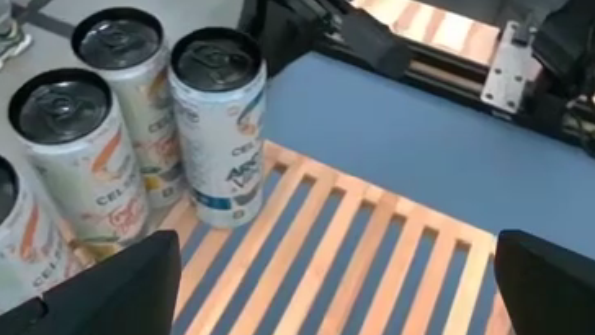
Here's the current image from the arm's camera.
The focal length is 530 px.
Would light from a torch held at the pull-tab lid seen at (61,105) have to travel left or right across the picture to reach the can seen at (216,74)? right
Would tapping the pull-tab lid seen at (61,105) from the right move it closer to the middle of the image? no
